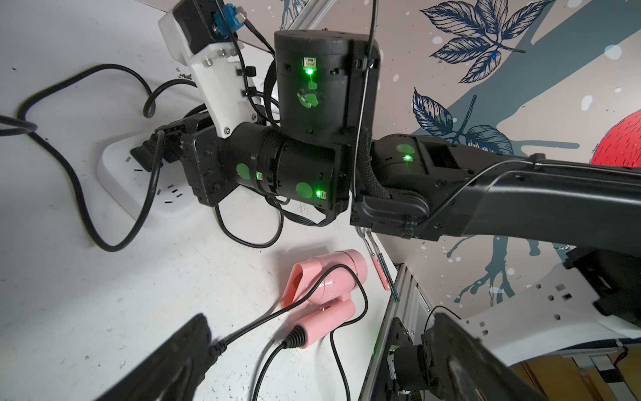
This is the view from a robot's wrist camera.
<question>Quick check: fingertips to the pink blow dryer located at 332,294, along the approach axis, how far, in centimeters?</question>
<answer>About 17.9 cm</answer>
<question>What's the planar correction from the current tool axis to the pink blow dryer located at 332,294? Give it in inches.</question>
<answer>0.8 in right and 7.5 in down</answer>
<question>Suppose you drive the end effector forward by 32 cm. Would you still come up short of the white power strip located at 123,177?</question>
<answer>No</answer>
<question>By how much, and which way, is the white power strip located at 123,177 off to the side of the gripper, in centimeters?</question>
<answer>19.5 cm left</answer>
